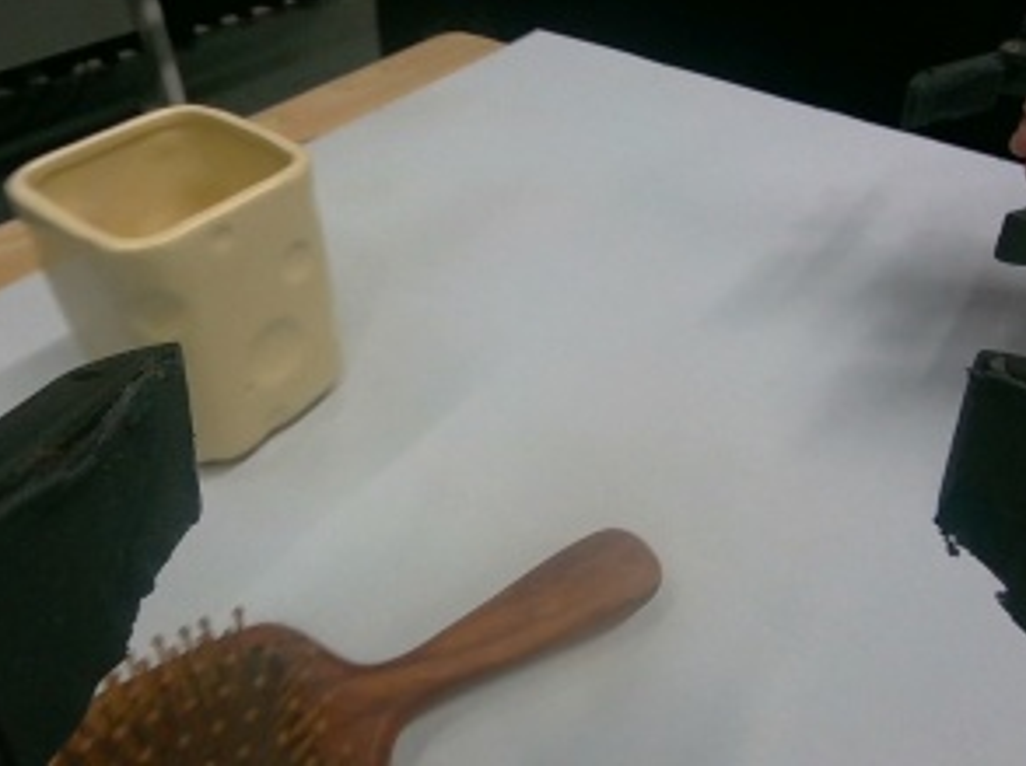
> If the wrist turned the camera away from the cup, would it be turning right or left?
right
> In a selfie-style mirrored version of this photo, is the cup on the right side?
yes
